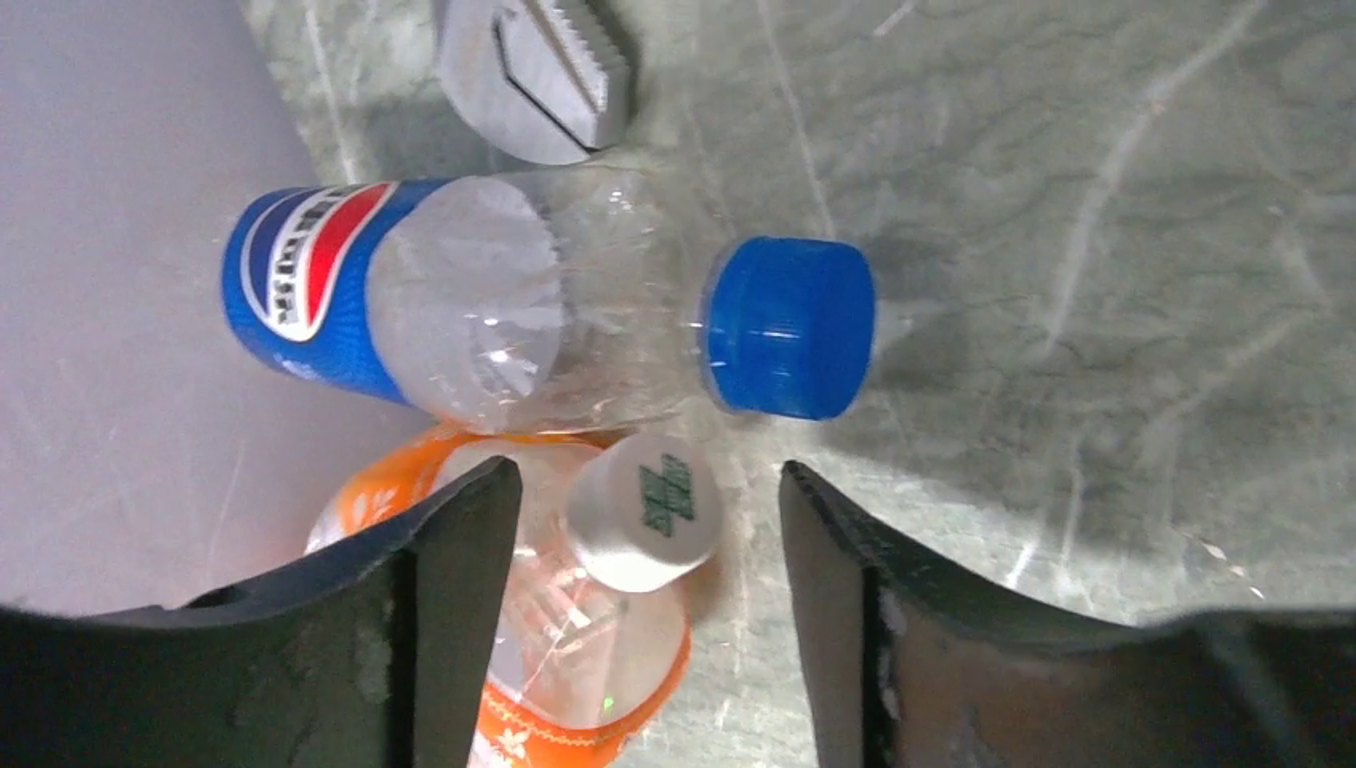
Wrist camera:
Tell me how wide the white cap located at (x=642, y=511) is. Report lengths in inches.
1.2 inches
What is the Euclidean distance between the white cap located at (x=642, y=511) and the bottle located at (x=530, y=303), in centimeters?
4.4 centimeters
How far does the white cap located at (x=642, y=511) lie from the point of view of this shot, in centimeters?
12.7 centimeters
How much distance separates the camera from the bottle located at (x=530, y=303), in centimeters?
12.9 centimeters
